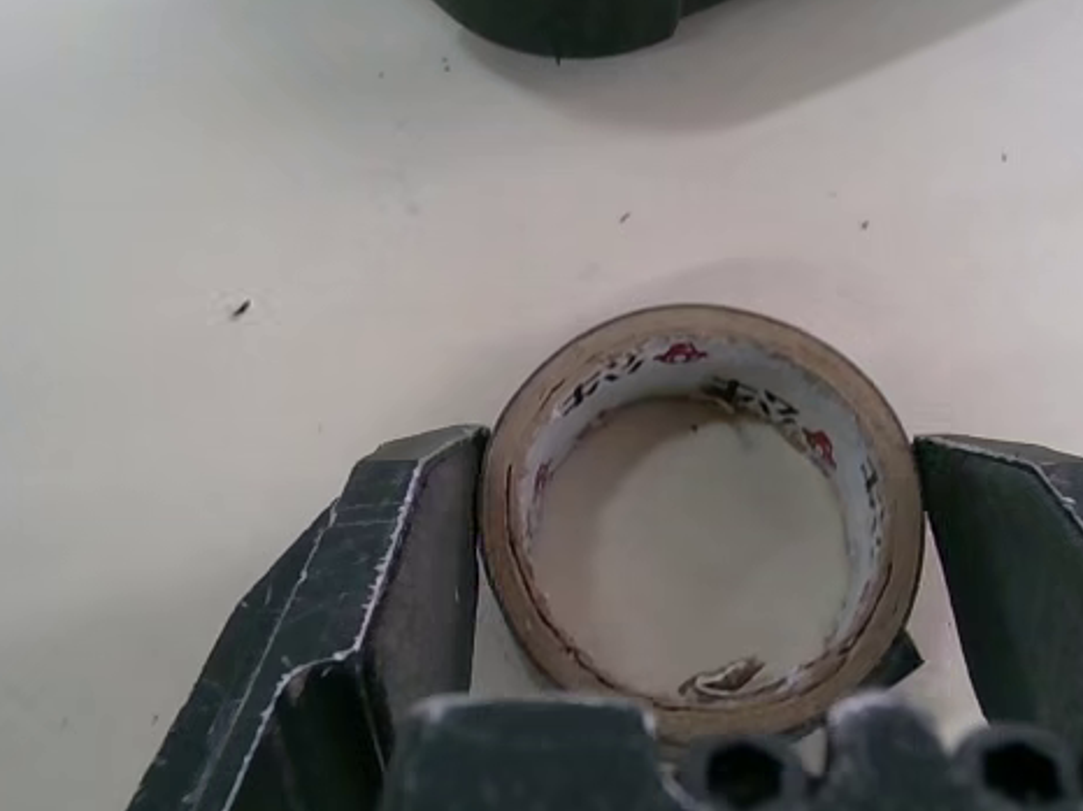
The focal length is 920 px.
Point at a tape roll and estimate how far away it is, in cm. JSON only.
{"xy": [749, 361], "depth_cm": 10.7}
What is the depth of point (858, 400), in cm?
10.1
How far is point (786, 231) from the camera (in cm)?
13.3
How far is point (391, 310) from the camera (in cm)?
12.6
